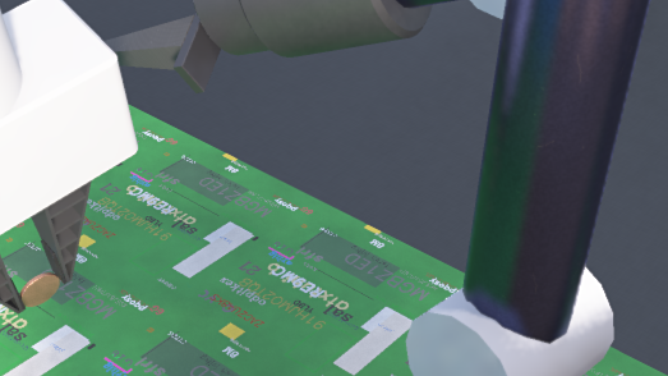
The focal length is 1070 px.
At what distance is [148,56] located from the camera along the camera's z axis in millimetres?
553

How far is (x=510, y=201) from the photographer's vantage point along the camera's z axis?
14.78 inches

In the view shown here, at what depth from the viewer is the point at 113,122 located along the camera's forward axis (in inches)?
17.59

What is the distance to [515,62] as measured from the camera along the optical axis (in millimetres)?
348

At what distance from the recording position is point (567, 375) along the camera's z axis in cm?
42.4

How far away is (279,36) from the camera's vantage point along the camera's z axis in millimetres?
514

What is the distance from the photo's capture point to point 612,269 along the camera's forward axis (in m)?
1.845

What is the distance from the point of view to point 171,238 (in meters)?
0.793

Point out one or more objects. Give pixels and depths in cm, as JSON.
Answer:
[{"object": "coin", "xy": [40, 289], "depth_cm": 53.1}]
